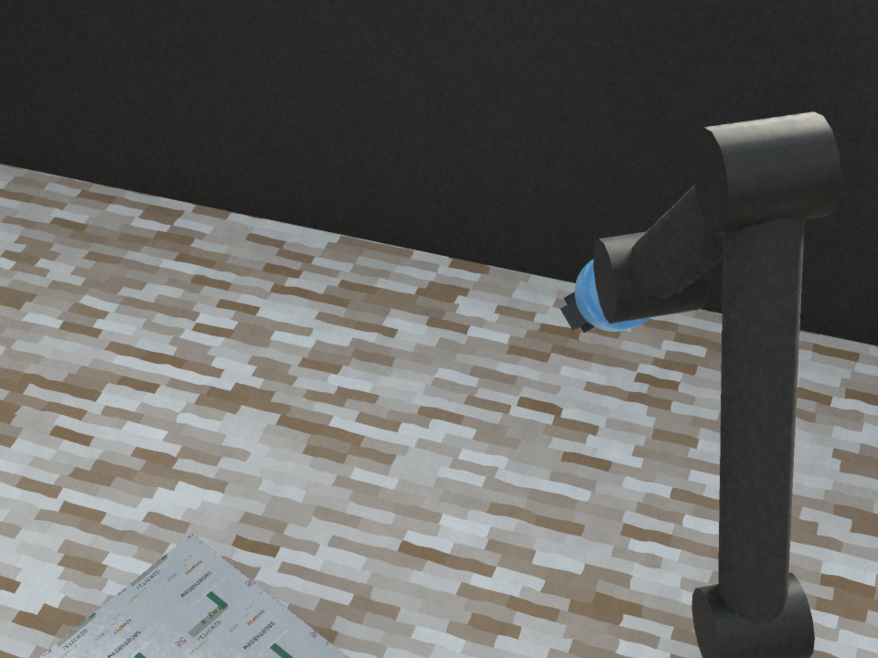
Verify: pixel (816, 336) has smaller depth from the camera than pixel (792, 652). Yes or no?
No.
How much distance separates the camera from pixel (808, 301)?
Roughly 129.9 cm.
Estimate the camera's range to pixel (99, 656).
Roughly 103.0 cm.
